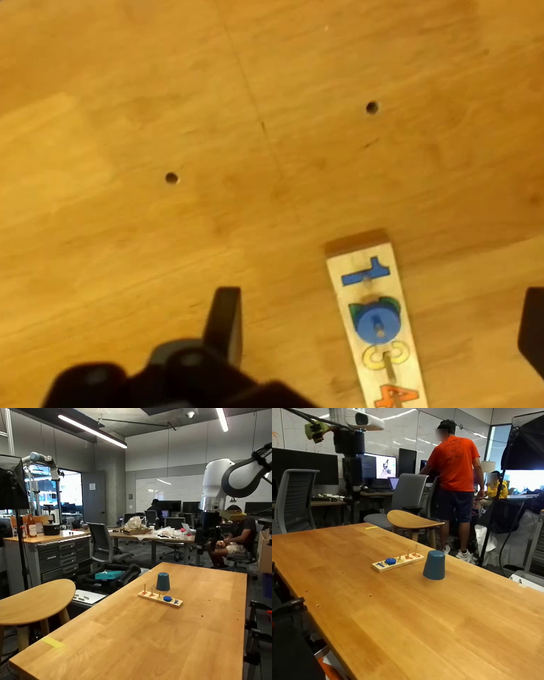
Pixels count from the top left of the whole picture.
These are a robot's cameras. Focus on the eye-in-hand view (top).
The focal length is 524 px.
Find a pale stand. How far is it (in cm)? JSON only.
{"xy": [352, 295], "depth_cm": 43.3}
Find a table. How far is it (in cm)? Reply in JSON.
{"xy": [47, 275], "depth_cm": 43.1}
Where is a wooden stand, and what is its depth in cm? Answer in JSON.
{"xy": [372, 378], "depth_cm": 46.7}
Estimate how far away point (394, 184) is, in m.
0.405
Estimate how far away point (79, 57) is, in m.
0.365
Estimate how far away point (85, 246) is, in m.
0.422
